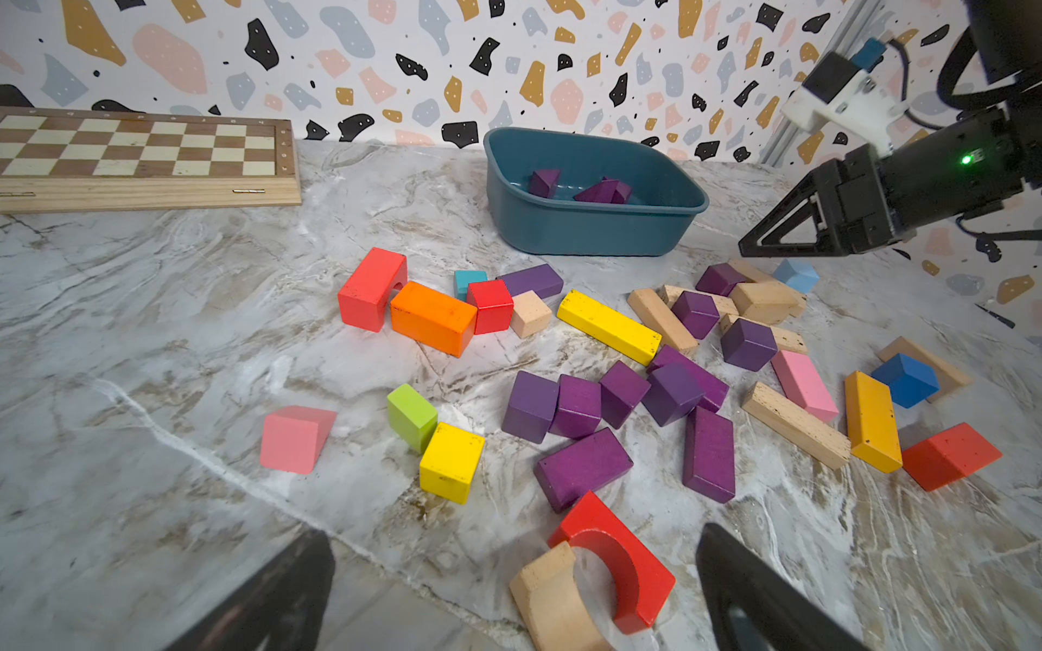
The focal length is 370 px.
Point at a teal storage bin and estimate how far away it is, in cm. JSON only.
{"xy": [551, 227], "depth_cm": 36.1}
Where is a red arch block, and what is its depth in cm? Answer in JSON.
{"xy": [591, 527], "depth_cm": 18.9}
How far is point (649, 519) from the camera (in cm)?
22.6
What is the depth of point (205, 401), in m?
0.22
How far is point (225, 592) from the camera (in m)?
0.17
